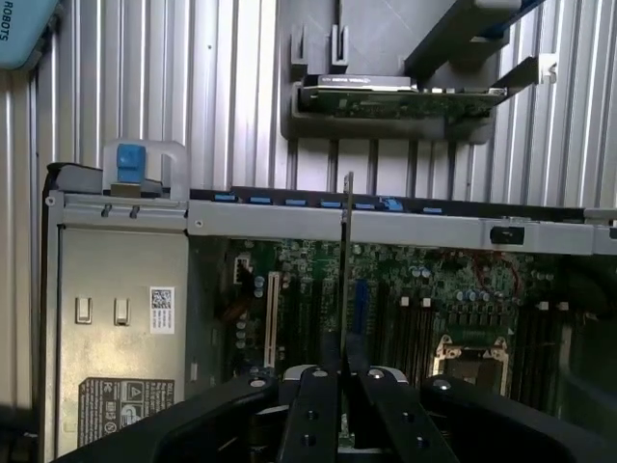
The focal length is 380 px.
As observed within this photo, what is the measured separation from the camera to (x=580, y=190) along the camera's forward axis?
0.389m

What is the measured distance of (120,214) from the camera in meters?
0.193

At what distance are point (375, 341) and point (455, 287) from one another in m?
0.094

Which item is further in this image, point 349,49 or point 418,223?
point 349,49

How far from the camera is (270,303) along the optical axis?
13.67 inches

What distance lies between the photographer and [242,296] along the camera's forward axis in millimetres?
290

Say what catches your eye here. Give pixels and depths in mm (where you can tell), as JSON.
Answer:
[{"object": "ram", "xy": [345, 261]}, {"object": "motherboard", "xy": [423, 298], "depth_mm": 349}, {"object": "case wall", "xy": [289, 218], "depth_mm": 201}]

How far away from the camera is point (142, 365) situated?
0.204 m

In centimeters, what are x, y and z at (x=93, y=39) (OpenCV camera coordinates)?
(-19.7, -18.1, 34.5)

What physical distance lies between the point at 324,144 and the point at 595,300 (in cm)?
28.7

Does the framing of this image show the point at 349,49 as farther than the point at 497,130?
No

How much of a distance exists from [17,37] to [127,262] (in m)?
0.251

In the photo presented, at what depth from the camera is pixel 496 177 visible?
0.383 meters

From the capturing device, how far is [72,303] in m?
0.198

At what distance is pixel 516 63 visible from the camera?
1.237ft

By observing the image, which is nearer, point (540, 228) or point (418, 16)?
point (540, 228)

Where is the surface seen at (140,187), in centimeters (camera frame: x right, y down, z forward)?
(-9.0, -2.6, 20.4)

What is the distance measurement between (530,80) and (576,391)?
29.8cm
